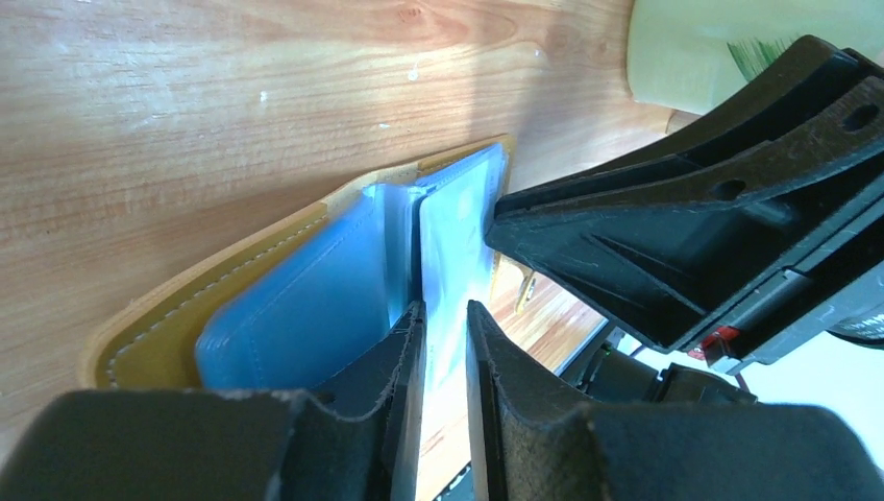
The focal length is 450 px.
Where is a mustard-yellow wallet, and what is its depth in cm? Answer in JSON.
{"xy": [262, 320], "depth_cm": 9.5}
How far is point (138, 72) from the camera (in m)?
0.076
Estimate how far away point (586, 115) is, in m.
0.232
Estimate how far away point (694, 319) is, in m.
0.155
